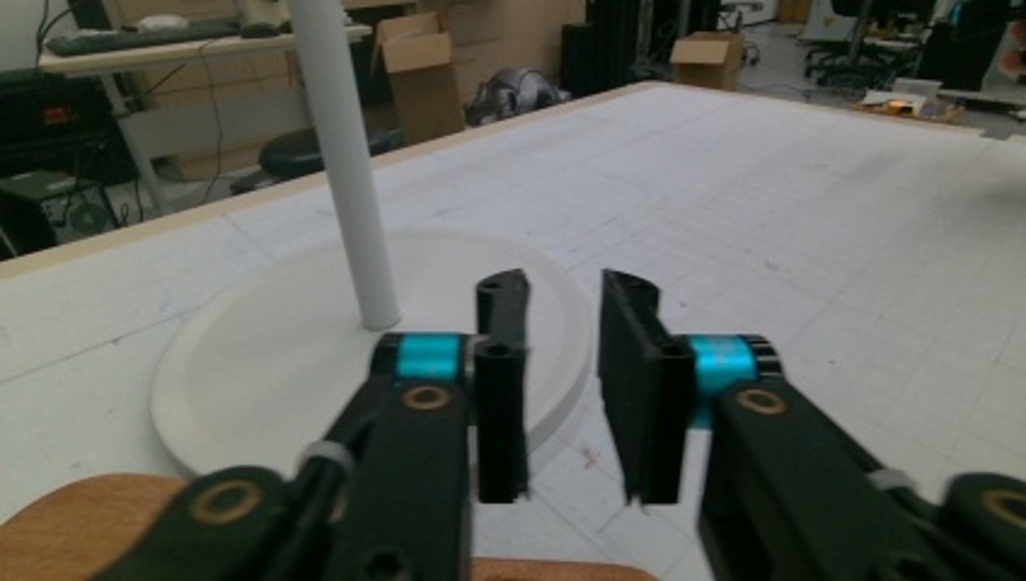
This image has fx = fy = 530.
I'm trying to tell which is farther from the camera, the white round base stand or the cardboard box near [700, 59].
The cardboard box lies farther out.
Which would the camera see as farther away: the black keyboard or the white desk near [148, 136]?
I think the white desk.
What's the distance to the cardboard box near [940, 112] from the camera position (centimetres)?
The depth is 250.2 cm.
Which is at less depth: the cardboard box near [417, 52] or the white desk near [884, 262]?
Going with the white desk.
